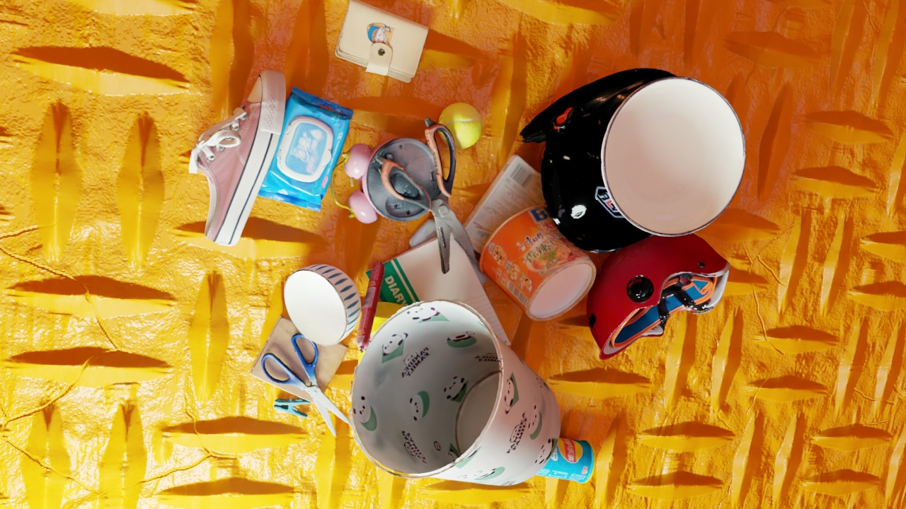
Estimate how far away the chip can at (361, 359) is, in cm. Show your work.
Edge pixels: (398, 304), (353, 436)
Real size across the view ≈ 20.9 cm
Size in pixels = sqrt((398 - 353)^2 + (436 - 304)^2) = 139 px
Focal length ≈ 650 px
Distance from the camera = focal length * real size / size in pixels = 650 * 20.9 / 139 = 97.7 cm
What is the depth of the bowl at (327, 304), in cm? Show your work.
Edge pixels: (323, 264), (323, 346)
Real size across the view ≈ 11.7 cm
Size in pixels = 346 - 264 = 82 px
Distance from the camera = focal length * real size / size in pixels = 650 * 11.7 / 82 = 92.7 cm
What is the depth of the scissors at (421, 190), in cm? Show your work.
Edge pixels: (417, 139), (443, 273)
Real size across the view ≈ 19.2 cm
Size in pixels = sqrt((443 - 417)^2 + (273 - 139)^2) = 136 px
Distance from the camera = focal length * real size / size in pixels = 650 * 19.2 / 136 = 91.8 cm
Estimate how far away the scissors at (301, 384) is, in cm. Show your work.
Edge pixels: (263, 354), (350, 424)
Real size across the view ≈ 16.6 cm
Size in pixels = sqrt((350 - 263)^2 + (424 - 354)^2) = 112 px
Distance from the camera = focal length * real size / size in pixels = 650 * 16.6 / 112 = 96.3 cm
